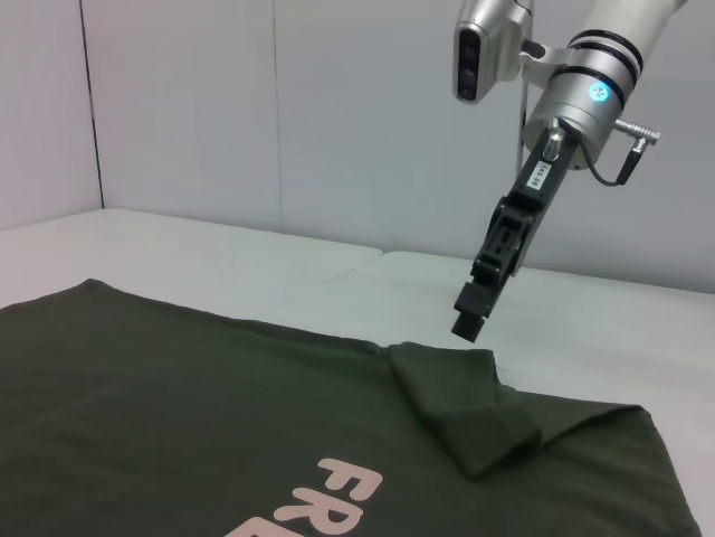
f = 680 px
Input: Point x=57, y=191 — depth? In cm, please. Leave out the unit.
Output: 108.6
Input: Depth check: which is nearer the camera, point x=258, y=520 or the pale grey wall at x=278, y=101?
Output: point x=258, y=520
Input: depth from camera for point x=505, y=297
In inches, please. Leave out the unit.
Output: 29.8
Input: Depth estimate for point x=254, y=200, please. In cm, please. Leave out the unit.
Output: 102.1
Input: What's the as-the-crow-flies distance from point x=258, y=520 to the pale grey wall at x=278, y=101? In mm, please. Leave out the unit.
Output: 669
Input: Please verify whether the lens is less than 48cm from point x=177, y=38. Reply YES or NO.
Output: NO
